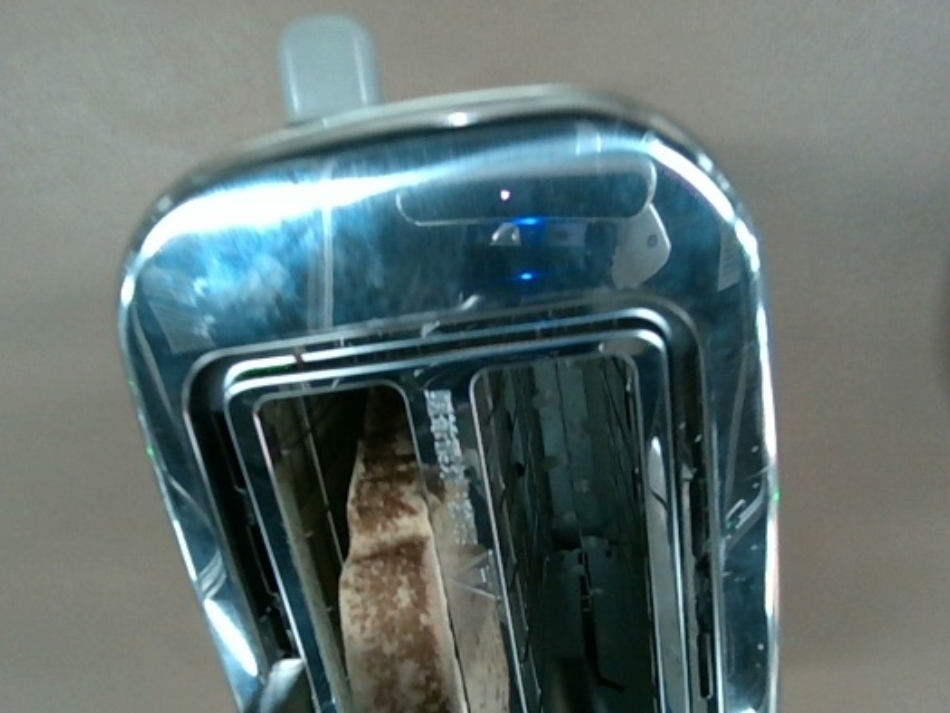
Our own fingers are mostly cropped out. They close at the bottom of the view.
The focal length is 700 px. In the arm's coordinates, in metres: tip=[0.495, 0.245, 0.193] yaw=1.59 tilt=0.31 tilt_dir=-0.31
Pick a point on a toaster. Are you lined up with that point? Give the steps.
Toaster: at (525, 265)
Spot straight below the gripper: (432, 692)
Error right in the picture ≈ 0.021 m
Error up in the picture ≈ 0.095 m
Picture right, in the arm's axes = (cos(yaw), sin(yaw)) = (cos(1.59), sin(1.59)) = (-0.019, 1.000)
Picture up, in the arm's axes = (-sin(yaw), cos(yaw)) = (-1.000, -0.019)
Move = error right × picture right + error up × picture up = 0.021 × (-0.019, 1.000) + 0.095 × (-1.000, -0.019) = (-0.095, 0.019) m
Target = tip + move = (0.495, 0.245) + (-0.095, 0.019) = (0.400, 0.264) m
Length of the move = √((-0.095)² + 0.019²) = 0.097 m
Lined up (within 0.02 m)? 0.097 ≥ 0.02, so no
